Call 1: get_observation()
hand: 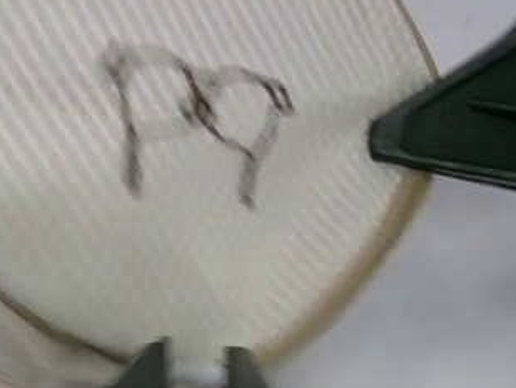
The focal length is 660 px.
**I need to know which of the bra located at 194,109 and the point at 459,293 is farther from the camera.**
the point at 459,293

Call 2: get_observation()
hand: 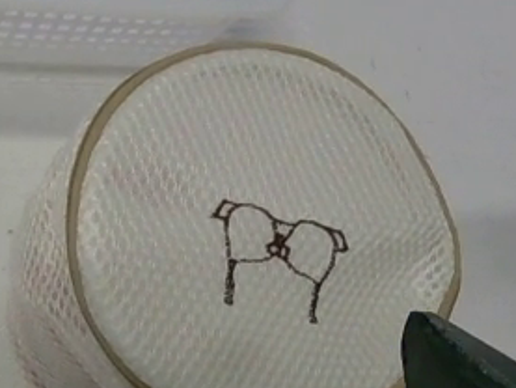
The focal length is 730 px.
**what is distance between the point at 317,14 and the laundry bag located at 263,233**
37.4cm

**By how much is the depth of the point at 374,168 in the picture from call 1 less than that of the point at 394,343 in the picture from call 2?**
6.0cm

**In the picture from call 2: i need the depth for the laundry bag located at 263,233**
27.5cm

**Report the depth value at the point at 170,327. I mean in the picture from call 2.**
25.3cm

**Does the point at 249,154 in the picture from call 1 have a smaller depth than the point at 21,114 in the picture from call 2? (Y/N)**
Y

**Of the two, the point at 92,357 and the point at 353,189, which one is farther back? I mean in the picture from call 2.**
the point at 353,189

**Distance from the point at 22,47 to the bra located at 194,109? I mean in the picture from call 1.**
4.9cm

